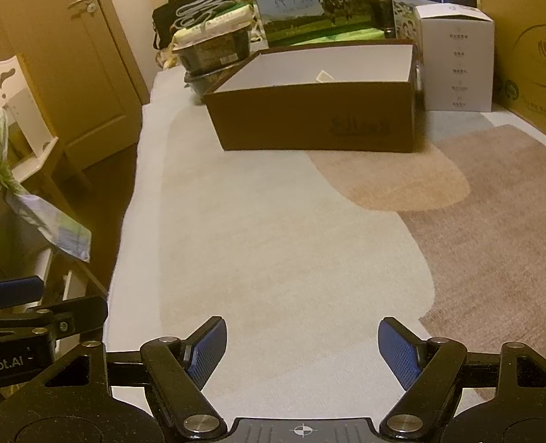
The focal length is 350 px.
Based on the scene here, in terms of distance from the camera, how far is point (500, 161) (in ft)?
1.417

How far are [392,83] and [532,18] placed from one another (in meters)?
0.290

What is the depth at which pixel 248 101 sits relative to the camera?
537 mm

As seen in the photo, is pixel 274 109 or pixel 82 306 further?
pixel 274 109

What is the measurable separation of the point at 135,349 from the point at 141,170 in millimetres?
423

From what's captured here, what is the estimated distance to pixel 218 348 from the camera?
12.0 centimetres

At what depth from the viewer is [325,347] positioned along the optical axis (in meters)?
0.309

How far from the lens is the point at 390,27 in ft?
2.543

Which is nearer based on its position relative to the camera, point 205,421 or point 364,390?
point 205,421

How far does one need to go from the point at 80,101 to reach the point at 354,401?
2161 millimetres

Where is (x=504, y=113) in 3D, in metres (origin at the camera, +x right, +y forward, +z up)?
(0.428, 0.523, 0.211)

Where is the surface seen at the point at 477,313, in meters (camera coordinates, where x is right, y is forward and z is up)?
(0.195, 0.283, -0.087)

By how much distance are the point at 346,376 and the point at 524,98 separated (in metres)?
0.562

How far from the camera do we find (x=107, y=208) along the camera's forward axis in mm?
1581

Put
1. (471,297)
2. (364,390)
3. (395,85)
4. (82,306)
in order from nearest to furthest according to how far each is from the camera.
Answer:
(82,306), (364,390), (471,297), (395,85)

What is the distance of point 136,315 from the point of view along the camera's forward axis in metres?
0.402

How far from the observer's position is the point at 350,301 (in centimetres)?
33.9

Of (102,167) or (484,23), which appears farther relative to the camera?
(102,167)

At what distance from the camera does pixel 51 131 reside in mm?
1464

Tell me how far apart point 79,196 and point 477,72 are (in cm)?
186.2

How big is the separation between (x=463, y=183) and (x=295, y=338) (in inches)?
12.04

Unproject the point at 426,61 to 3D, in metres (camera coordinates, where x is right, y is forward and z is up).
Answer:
(0.260, 0.517, 0.285)

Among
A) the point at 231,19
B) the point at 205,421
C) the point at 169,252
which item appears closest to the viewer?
the point at 205,421
